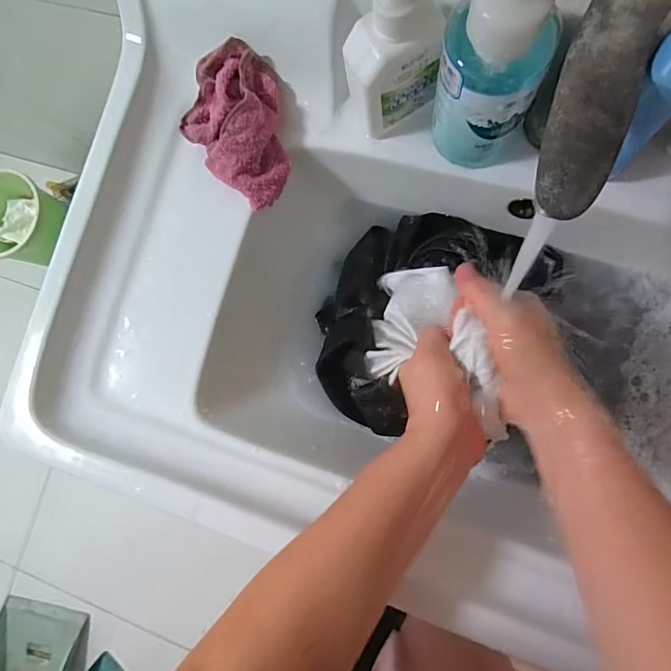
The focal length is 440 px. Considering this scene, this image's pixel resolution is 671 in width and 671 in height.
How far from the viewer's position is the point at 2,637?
1.295 meters

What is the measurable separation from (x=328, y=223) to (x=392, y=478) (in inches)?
10.77

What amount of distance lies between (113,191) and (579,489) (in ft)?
1.498

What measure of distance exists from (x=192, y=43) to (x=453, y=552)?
497 mm

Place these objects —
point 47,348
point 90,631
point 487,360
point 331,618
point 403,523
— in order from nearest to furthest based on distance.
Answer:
point 331,618
point 403,523
point 487,360
point 47,348
point 90,631

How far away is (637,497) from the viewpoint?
0.847 feet

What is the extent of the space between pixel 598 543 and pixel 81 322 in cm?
44.9

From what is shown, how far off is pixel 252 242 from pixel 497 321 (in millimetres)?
238

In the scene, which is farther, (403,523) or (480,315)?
(480,315)

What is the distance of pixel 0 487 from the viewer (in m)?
1.422

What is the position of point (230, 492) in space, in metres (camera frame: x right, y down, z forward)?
(-0.090, 0.136, 0.381)

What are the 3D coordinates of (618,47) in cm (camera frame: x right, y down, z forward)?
(15.9, -16.2, 24.8)

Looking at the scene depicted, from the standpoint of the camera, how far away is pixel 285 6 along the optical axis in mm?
364

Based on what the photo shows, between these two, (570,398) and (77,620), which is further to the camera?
(77,620)

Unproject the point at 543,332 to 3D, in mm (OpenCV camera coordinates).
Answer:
(145, -2, 307)

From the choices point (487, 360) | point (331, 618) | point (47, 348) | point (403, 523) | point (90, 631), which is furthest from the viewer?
point (90, 631)

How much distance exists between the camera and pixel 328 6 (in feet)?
1.154

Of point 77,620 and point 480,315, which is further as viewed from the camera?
point 77,620

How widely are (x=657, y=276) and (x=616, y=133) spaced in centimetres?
25.5

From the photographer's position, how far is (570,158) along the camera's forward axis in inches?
9.40

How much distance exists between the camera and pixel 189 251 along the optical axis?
435 millimetres

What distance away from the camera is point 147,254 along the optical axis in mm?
431

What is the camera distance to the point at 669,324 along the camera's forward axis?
0.422 m
